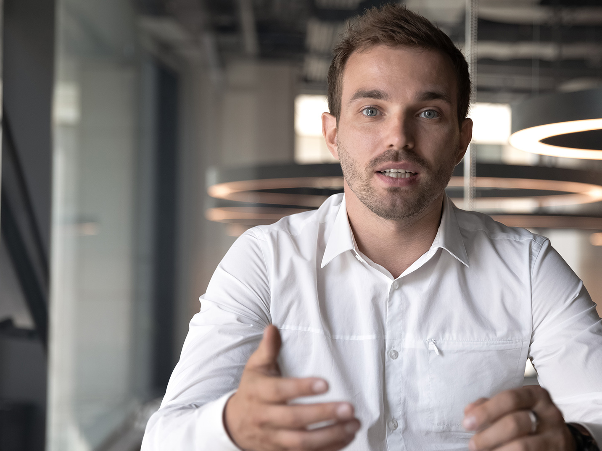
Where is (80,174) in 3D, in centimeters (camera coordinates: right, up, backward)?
(-118, 28, -338)

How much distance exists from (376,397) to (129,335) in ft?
7.57

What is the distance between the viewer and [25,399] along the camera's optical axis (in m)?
3.25

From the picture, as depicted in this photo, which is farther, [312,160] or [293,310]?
[312,160]

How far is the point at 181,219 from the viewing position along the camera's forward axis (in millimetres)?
3268

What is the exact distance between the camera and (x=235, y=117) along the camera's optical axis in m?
3.28

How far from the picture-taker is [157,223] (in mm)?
3294

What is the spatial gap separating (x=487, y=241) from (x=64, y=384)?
263cm

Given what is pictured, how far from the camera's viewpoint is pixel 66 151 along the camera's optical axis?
332 centimetres

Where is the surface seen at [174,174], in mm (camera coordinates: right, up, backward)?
(-667, 271, -3298)

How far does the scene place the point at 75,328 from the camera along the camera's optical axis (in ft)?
11.0

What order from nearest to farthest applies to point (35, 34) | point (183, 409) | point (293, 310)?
point (183, 409)
point (293, 310)
point (35, 34)

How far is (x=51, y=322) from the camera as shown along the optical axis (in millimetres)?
3297

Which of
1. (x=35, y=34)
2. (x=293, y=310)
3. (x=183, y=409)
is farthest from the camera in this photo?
(x=35, y=34)

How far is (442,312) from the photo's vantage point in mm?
1386

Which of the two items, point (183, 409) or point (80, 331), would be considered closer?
point (183, 409)

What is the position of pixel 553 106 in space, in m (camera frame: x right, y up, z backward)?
(0.77, 0.37, -1.82)

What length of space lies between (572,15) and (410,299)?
9.07 ft

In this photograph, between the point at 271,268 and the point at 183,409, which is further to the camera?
the point at 271,268

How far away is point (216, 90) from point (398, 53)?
80.2 inches

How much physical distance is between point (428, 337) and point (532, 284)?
27 centimetres

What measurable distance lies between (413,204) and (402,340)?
31cm

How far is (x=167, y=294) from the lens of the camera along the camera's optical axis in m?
3.27
